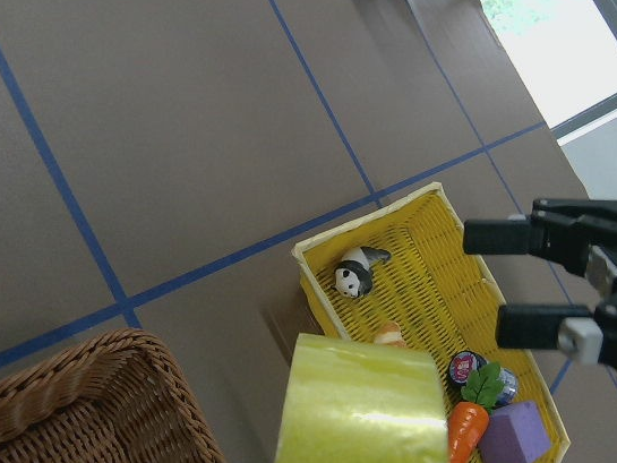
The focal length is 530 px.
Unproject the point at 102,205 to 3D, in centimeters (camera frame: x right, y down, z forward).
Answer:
(-18.3, -2.3, 47.0)

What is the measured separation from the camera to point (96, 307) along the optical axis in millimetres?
433

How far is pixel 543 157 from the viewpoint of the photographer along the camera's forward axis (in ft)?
3.963

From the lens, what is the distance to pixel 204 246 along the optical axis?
1.714ft

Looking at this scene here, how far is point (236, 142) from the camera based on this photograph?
1.978 ft

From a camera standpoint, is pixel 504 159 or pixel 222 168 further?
pixel 504 159

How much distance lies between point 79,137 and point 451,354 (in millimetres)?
518

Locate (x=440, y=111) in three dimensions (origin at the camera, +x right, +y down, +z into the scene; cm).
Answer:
(24.4, -22.2, 96.3)

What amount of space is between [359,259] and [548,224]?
13.23 inches

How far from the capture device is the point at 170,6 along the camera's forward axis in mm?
616

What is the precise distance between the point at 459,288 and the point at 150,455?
46.6 cm

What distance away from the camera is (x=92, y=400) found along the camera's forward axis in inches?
15.46

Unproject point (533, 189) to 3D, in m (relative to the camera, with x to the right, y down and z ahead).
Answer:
(0.474, -0.088, 1.099)

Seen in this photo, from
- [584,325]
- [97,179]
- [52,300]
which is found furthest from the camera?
[97,179]

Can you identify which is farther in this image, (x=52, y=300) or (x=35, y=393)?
(x=52, y=300)

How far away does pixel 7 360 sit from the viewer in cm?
38.0

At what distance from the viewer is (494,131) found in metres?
1.083

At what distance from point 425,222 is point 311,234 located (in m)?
0.182

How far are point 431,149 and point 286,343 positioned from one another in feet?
1.596

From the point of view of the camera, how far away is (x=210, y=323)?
495 mm

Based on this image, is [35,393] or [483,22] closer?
[35,393]

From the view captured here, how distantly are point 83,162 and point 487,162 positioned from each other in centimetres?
76.8

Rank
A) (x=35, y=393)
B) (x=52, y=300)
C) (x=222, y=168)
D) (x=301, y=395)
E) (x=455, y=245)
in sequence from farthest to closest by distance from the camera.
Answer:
1. (x=455, y=245)
2. (x=222, y=168)
3. (x=52, y=300)
4. (x=35, y=393)
5. (x=301, y=395)
